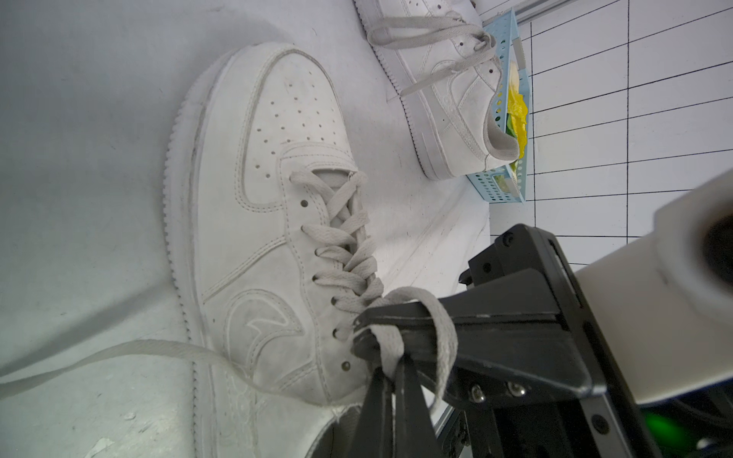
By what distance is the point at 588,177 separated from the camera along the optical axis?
0.54 metres

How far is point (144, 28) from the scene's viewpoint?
0.436 feet

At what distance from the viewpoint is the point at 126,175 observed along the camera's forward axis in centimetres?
12.8

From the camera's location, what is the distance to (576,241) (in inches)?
22.33

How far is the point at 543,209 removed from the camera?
1.960 feet

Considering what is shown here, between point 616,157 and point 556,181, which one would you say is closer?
point 616,157

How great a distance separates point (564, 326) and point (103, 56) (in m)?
0.23

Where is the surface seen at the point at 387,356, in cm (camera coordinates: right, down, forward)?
(0.3, 3.9, 8.5)

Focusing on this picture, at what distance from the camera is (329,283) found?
0.12m

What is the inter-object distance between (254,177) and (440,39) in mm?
227

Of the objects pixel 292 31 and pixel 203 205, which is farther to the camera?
pixel 292 31

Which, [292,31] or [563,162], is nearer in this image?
[292,31]

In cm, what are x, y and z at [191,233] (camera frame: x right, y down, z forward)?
(-9.2, 0.1, 12.6)

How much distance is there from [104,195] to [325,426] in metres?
0.14

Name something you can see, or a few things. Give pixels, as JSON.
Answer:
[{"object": "lace", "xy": [439, 317]}]

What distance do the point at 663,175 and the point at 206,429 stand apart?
72.9 centimetres

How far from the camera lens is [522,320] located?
99 millimetres

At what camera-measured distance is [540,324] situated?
9.9cm
